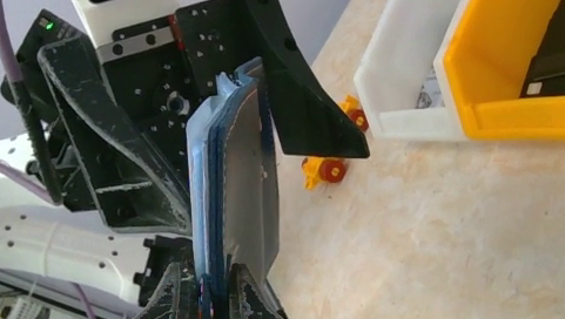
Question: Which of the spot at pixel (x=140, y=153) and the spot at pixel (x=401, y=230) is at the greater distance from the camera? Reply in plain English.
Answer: Looks like the spot at pixel (x=401, y=230).

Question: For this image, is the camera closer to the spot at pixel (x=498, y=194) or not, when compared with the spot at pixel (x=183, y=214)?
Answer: No.

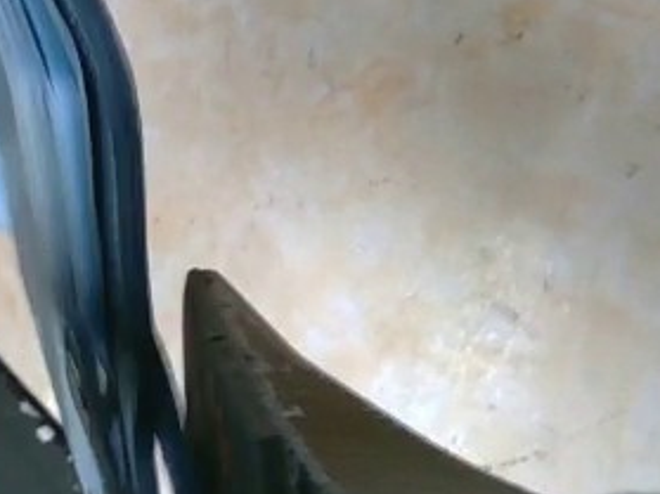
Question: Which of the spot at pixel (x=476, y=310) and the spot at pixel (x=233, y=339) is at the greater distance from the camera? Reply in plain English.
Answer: Looks like the spot at pixel (x=476, y=310).

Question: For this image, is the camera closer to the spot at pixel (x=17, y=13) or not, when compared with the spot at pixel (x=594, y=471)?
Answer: Yes.

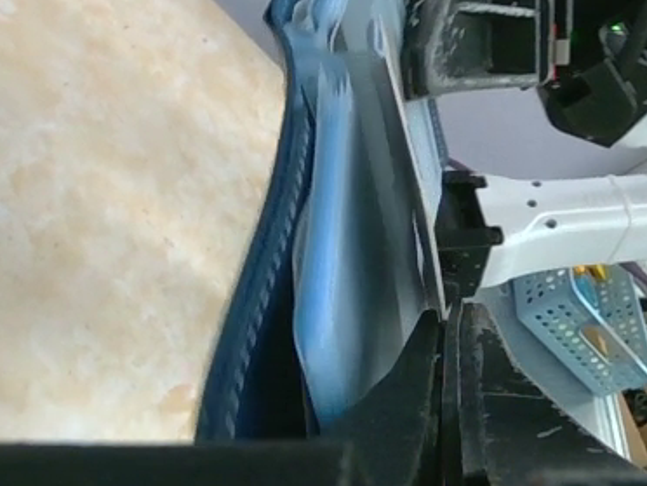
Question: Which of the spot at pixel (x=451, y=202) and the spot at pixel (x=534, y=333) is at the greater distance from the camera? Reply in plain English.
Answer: Looks like the spot at pixel (x=534, y=333).

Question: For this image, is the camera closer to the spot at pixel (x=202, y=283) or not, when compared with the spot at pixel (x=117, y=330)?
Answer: No.

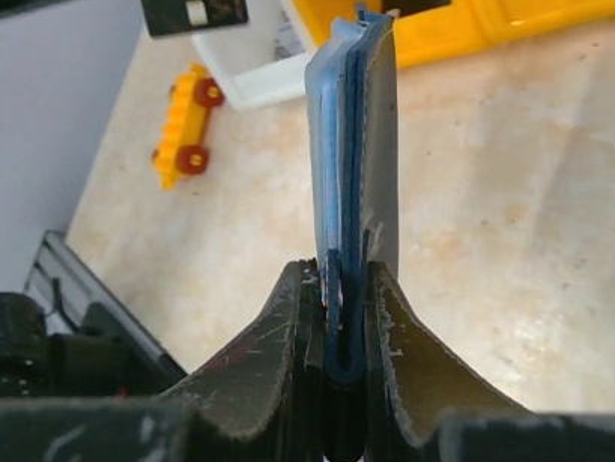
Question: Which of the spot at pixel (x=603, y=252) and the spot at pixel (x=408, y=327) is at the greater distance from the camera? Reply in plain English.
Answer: Looks like the spot at pixel (x=603, y=252).

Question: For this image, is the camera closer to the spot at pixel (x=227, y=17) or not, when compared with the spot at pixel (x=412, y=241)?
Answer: Yes.

